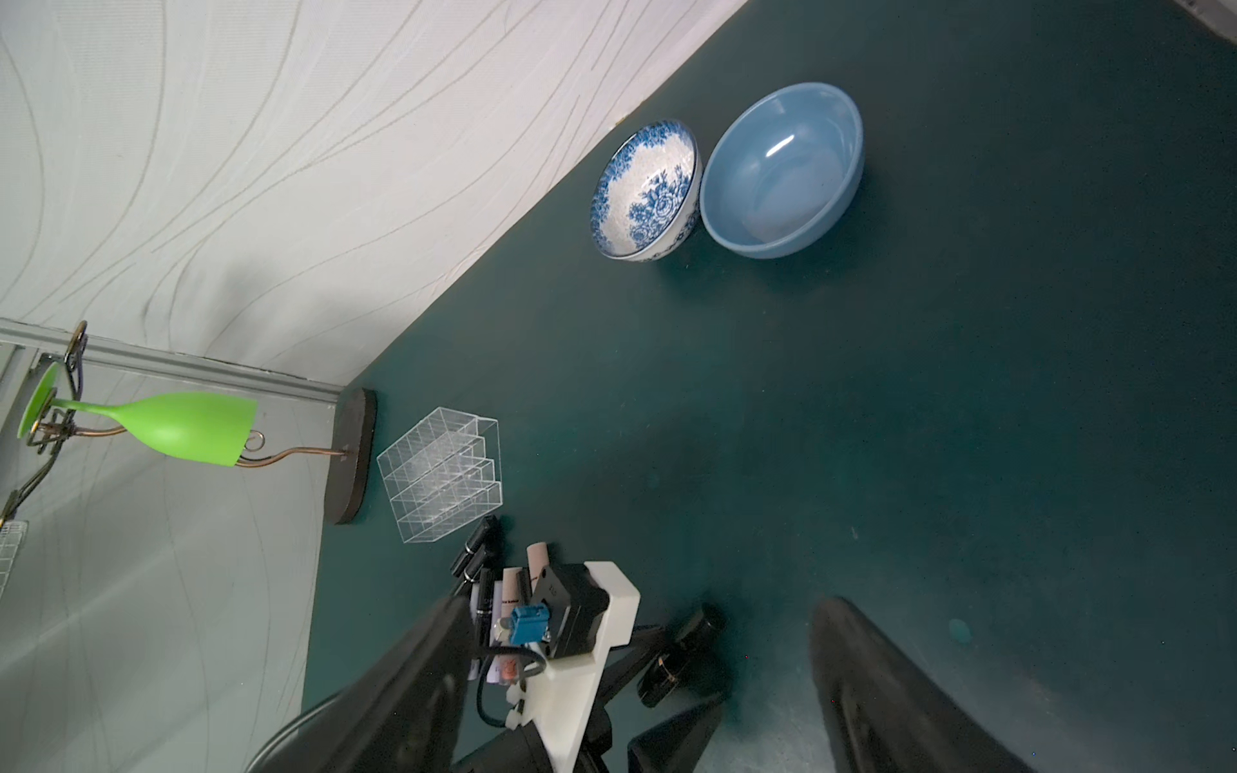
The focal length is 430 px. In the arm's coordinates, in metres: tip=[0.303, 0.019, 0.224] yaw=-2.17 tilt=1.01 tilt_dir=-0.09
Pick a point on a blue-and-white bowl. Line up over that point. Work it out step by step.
Blue-and-white bowl: at (646, 200)
Going straight down, the gripper lands at: (860, 584)
Offset right in the image ≈ -0.129 m
Offset up in the image ≈ 0.308 m
Image right, in the arm's axes = (cos(yaw), sin(yaw)) = (cos(-2.17), sin(-2.17)) = (-0.564, -0.826)
Image up, in the arm's axes = (-sin(yaw), cos(yaw)) = (0.826, -0.564)
Move = offset right × image right + offset up × image up = -0.129 × (-0.564, -0.826) + 0.308 × (0.826, -0.564) = (0.327, -0.067) m
Goal = tip + move = (0.303, 0.019) + (0.327, -0.067) = (0.630, -0.048) m
Length of the move = √(0.327² + (-0.067)²) = 0.334 m
Lined up to begin with (within 0.02 m)? 0.334 ≥ 0.02, so no
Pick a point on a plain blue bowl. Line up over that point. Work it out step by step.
Plain blue bowl: at (783, 170)
Going straight down, the gripper lands at: (860, 584)
Offset right in the image ≈ -0.006 m
Offset up in the image ≈ 0.280 m
Image right, in the arm's axes = (cos(yaw), sin(yaw)) = (cos(-2.17), sin(-2.17)) = (-0.564, -0.826)
Image up, in the arm's axes = (-sin(yaw), cos(yaw)) = (0.826, -0.564)
Move = offset right × image right + offset up × image up = -0.006 × (-0.564, -0.826) + 0.280 × (0.826, -0.564) = (0.235, -0.153) m
Goal = tip + move = (0.303, 0.019) + (0.235, -0.153) = (0.538, -0.134) m
Length of the move = √(0.235² + (-0.153)²) = 0.280 m
Lined up to begin with (within 0.02 m)? 0.280 ≥ 0.02, so no
